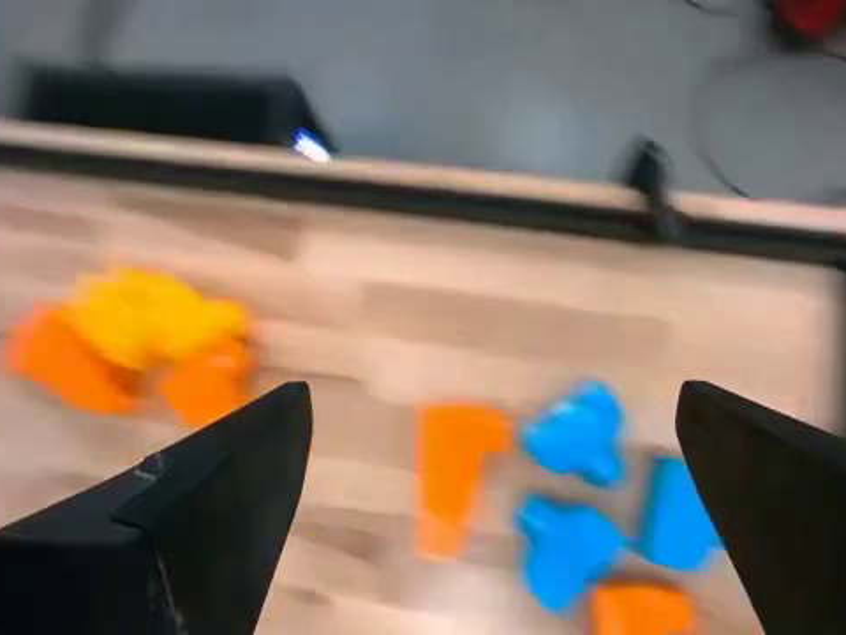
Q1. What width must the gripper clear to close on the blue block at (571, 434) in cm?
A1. 6

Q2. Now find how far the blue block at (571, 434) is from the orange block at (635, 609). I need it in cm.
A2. 11

